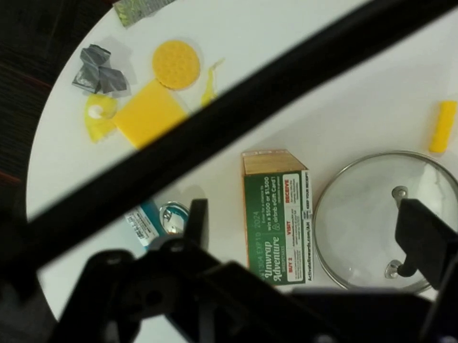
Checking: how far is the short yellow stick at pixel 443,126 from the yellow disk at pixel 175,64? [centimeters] 28.0 cm
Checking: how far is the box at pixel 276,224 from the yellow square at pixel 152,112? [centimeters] 18.5 cm
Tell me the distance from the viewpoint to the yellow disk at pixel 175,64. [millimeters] 354 mm
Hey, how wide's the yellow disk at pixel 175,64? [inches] 1.9 in
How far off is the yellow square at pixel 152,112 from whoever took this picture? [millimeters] 364 mm
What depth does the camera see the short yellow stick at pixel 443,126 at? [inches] 14.1 in
